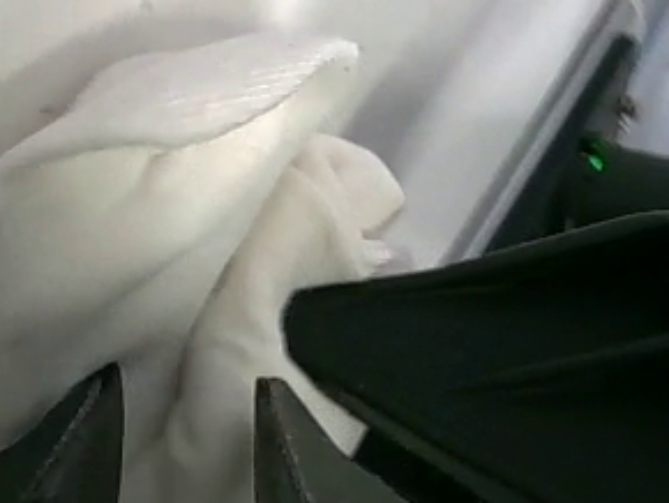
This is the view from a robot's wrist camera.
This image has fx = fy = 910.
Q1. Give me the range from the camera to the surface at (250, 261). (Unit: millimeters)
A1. 167

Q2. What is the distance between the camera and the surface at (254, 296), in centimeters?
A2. 16.6

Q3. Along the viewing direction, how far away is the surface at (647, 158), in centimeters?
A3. 40.4

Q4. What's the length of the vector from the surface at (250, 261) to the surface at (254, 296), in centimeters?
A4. 0.6

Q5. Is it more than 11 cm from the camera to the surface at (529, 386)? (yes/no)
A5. yes

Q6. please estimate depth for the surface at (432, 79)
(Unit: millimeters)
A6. 257

